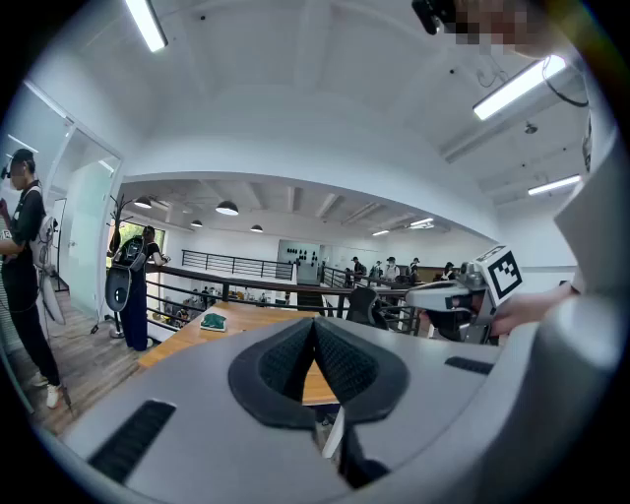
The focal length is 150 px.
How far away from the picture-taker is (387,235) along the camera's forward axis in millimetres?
7177

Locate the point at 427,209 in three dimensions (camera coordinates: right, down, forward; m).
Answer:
(1.876, -0.631, 2.039)

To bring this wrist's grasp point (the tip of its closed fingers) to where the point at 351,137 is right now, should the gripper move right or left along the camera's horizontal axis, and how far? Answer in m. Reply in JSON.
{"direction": "right", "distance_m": 0.555}

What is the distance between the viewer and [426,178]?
6.908ft

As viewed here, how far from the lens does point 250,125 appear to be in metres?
1.57

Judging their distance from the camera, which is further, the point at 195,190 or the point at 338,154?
the point at 195,190

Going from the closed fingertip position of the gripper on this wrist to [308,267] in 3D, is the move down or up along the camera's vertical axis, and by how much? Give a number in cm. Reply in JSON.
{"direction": "down", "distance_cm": 96.3}

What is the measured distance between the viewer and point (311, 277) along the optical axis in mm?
7518

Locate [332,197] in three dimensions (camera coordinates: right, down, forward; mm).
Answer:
(720, -1932, 5492)

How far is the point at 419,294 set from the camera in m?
0.20

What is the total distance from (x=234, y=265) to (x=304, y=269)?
3.57m

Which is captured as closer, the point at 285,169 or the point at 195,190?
the point at 285,169

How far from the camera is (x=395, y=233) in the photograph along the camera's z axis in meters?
6.99

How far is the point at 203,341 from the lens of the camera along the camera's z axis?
2.151 ft

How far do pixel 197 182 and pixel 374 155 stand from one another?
18.453 feet

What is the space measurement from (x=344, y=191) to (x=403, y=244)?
249.42 inches

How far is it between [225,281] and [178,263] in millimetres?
6837

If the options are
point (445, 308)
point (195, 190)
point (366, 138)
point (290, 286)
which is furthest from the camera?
point (195, 190)

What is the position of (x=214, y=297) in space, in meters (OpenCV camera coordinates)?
(-1.135, 0.577, 1.460)

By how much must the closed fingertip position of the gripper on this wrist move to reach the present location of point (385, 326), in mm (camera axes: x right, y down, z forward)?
(411, 407, 643)

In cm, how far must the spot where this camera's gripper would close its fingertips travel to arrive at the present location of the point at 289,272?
755.7

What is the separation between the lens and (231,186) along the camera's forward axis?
482.8 centimetres

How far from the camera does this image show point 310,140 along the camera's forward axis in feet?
5.63

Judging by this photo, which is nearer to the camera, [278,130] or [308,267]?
[278,130]

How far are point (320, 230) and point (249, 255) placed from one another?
3644 millimetres

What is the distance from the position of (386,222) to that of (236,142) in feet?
22.64

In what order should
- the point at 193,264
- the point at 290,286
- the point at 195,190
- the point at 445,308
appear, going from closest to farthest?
the point at 445,308, the point at 290,286, the point at 195,190, the point at 193,264
